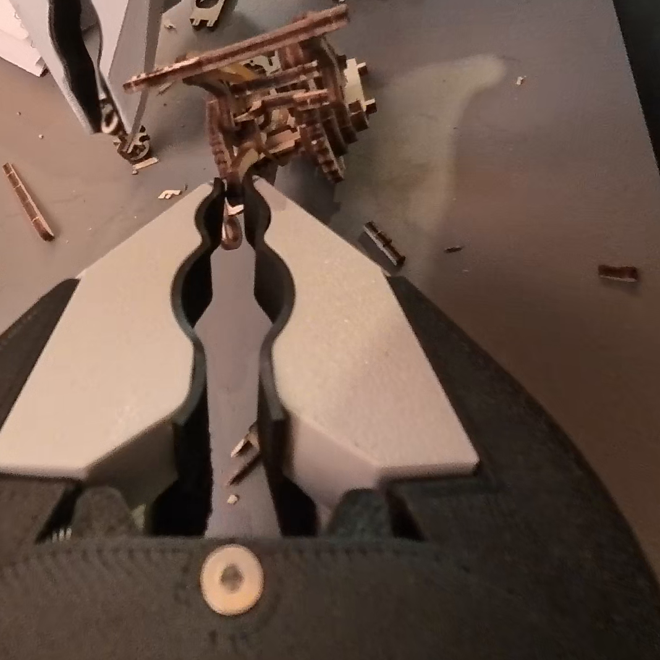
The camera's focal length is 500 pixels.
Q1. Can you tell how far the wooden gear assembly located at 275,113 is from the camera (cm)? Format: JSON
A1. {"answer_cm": 13.9}

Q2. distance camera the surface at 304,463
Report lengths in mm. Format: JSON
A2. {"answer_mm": 75}

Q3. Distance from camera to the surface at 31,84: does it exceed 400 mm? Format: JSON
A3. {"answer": false}

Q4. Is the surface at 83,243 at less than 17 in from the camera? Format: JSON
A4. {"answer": true}

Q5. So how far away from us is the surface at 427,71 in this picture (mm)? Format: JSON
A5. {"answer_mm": 201}

